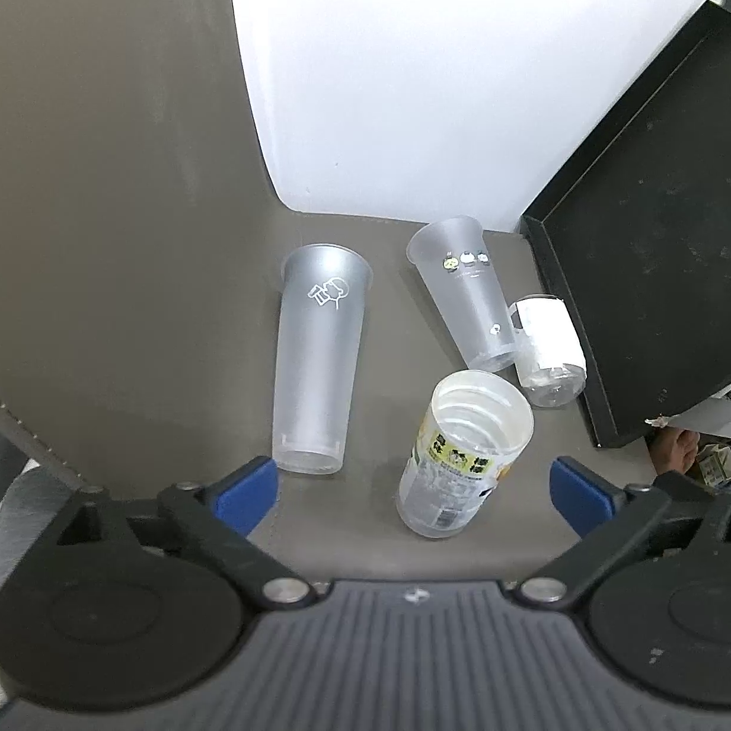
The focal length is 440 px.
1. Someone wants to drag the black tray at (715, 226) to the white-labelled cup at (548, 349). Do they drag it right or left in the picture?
left
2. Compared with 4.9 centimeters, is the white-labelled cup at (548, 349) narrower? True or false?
False.
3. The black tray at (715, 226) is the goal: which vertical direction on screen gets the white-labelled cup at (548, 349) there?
up
